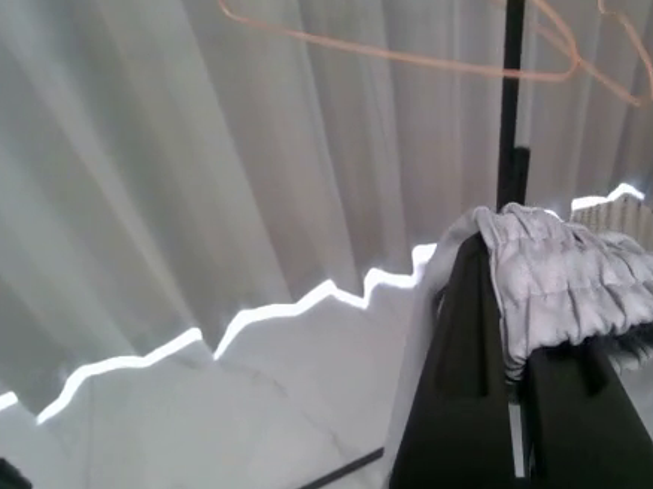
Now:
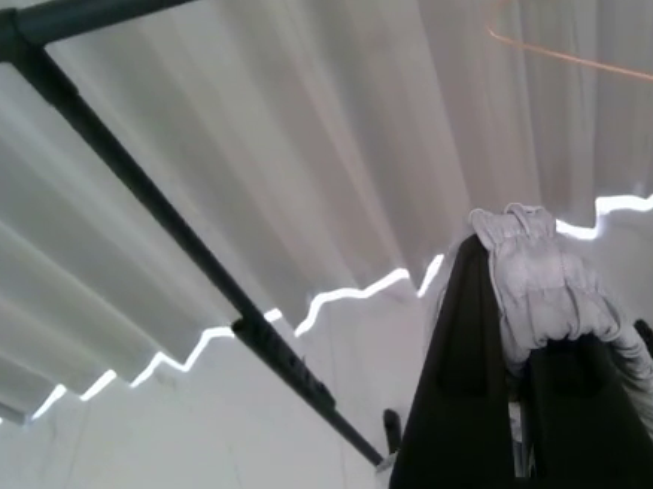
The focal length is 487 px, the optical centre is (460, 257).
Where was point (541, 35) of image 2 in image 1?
[335, 69]
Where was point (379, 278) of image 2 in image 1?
[165, 340]
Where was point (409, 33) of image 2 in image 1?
[181, 50]
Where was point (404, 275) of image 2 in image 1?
[198, 335]
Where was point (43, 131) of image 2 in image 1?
out of view
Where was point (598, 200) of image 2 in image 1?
[415, 248]
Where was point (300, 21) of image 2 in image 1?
[28, 16]
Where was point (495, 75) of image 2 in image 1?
[289, 107]
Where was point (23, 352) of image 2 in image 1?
out of view
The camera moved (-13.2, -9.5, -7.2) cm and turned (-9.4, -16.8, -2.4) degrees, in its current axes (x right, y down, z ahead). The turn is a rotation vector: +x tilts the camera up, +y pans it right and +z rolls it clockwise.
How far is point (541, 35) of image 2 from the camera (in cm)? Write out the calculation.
Match in image 1: (335, 69)
Lens distortion: small
With the camera's turn undone = (335, 69) rotated by (9.4, 16.8, 2.4) degrees = (487, -25)
Disparity in y = -25 - 35 = -60 px
Pixels from centre = -25 - 257 = -282 px
Depth = (focal length · move down - pixels from centre · move ahead) / disparity = (487 · (-9.5) - (-282) · (-7.2)) / (-60) = (-4626.5 - 2030.4) / (-60) = -6656.9 / (-60) = 110.9 cm
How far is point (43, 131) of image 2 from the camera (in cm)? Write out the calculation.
Match in image 1: out of view, so can't triangulate
Estimated depth ≈ 98.7 cm
